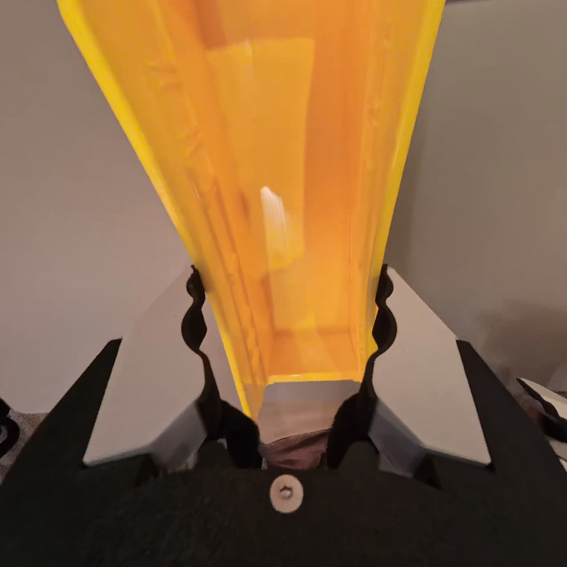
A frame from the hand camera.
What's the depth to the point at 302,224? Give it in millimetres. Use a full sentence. Looking through the camera, the point at 302,224 is about 241 mm away.
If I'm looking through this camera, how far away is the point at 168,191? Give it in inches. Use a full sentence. The range from the camera to the point at 168,191 is 4.4 in.
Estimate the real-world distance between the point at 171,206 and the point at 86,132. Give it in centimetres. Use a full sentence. The direct distance between the point at 171,206 and the point at 86,132 works out to 26.1 cm.
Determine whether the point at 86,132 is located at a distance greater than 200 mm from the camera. Yes.
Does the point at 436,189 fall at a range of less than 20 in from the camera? Yes.
